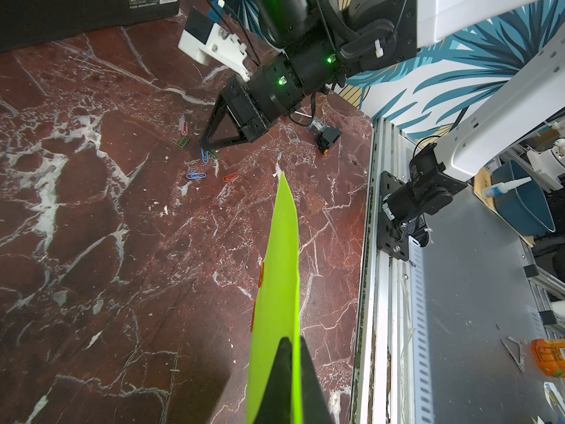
**The point at (507, 176) is how far from the camera? Round it. Use a full sentence.**
The z-distance from the camera to the point at (507, 176) is 73 cm.

**Seen from the camera, which is farther off, the point at (96, 259) or the point at (429, 342)? Use a full sentence.**
Of the point at (96, 259) and the point at (429, 342), the more distant from the viewpoint is the point at (429, 342).

**What's the distance to the point at (78, 78) from the camera position? Round it. Use a full sentence.**
Seen from the camera, the point at (78, 78) lies at a depth of 34 cm.

